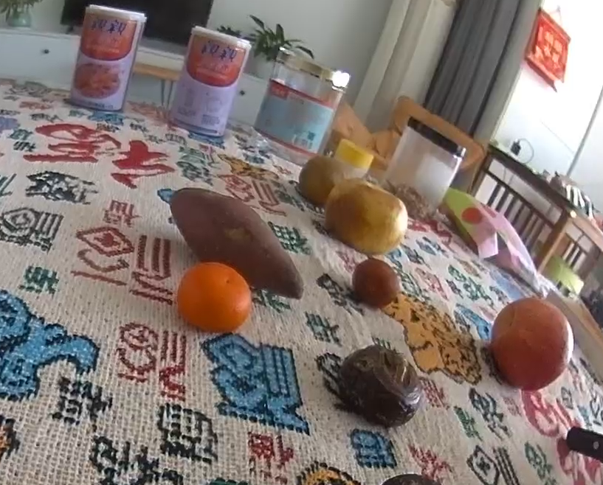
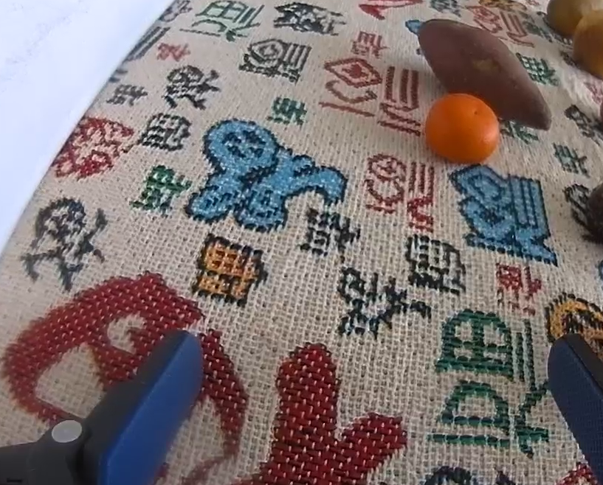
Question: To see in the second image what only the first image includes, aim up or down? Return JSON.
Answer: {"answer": "up"}

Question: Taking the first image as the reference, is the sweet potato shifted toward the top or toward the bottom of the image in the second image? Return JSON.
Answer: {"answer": "toward the top"}

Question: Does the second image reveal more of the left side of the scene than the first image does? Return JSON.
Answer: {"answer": "yes"}

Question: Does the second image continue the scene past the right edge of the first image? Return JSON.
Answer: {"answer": "no"}

